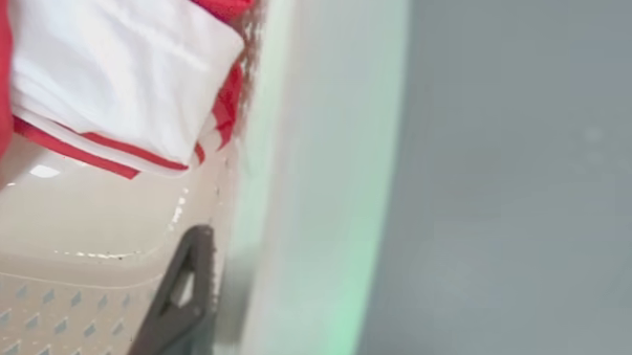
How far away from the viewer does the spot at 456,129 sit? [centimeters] 30.8 cm
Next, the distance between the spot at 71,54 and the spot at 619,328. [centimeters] 35.0 cm
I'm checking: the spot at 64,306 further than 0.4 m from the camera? No
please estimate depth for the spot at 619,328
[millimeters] 348 mm
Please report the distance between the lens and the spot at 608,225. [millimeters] 332 mm
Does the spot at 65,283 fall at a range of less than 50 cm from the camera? Yes
